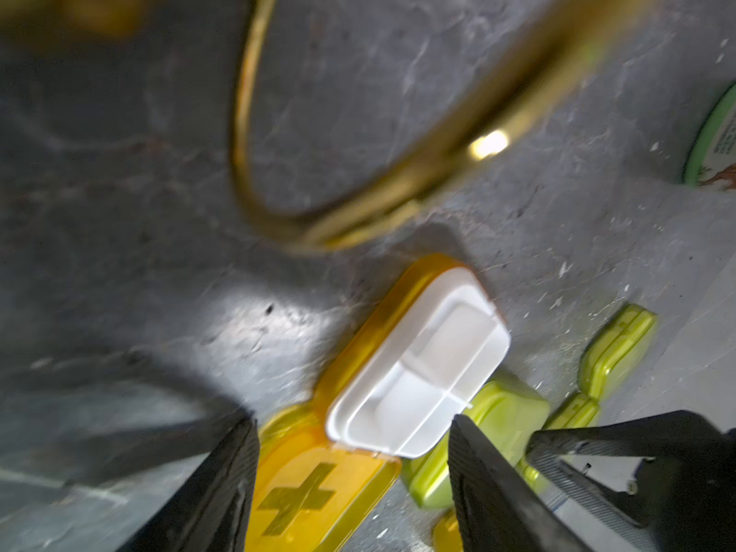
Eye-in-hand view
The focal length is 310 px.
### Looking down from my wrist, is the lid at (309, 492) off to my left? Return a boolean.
true

